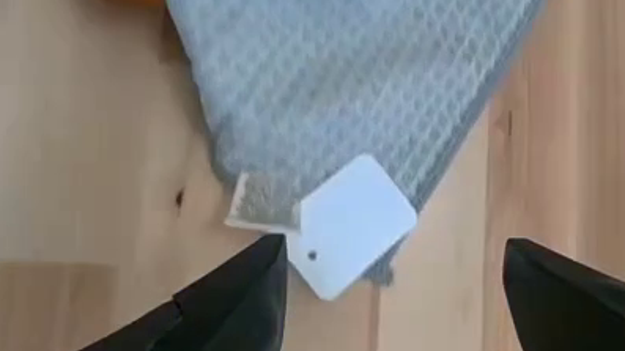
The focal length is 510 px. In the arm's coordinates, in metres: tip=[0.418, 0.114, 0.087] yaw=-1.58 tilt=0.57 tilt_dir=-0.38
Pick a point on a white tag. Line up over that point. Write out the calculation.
White tag: at (350, 225)
Spot straight below the gripper: (326, 256)
Offset right in the picture ≈ 0.009 m
Offset up in the picture ≈ 0.012 m
Picture right, in the arm's axes = (cos(yaw), sin(yaw)) = (cos(-1.58), sin(-1.58)) = (-0.009, -1.000)
Picture up, in the arm's axes = (-sin(yaw), cos(yaw)) = (1.000, -0.009)
Move = offset right × picture right + offset up × picture up = 0.009 × (-0.009, -1.000) + 0.012 × (1.000, -0.009) = (0.012, -0.009) m
Goal = tip + move = (0.418, 0.114) + (0.012, -0.009) = (0.430, 0.105) m
Length of the move = √(0.012² + (-0.009)²) = 0.015 m
Lined up before the move (within 0.02 m)? 0.015 < 0.02, so yes
